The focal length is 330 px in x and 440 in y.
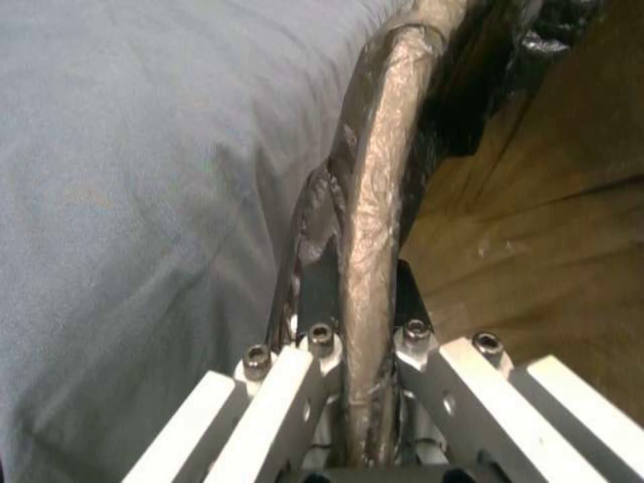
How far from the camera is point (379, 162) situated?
0.341 feet

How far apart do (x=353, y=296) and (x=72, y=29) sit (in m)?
0.210

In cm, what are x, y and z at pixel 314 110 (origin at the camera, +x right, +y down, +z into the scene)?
(-0.4, -6.4, 20.9)

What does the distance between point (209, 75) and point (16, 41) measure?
10.0cm

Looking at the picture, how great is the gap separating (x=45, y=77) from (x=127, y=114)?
4.7 cm

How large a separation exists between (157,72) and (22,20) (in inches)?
3.31

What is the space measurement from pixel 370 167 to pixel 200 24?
18.2 centimetres

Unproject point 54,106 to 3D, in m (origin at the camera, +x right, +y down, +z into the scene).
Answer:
(-0.121, -0.048, 0.149)

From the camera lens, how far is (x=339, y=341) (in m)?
0.102

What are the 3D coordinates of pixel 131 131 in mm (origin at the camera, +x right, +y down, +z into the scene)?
(-86, -39, 149)

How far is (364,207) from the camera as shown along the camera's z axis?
0.104 meters

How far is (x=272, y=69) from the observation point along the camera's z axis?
208mm

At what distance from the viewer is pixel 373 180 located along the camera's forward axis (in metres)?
0.104

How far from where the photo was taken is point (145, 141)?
0.147m

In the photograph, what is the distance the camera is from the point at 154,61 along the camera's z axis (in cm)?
18.6

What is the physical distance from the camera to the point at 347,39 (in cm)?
25.8

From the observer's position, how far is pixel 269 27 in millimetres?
241
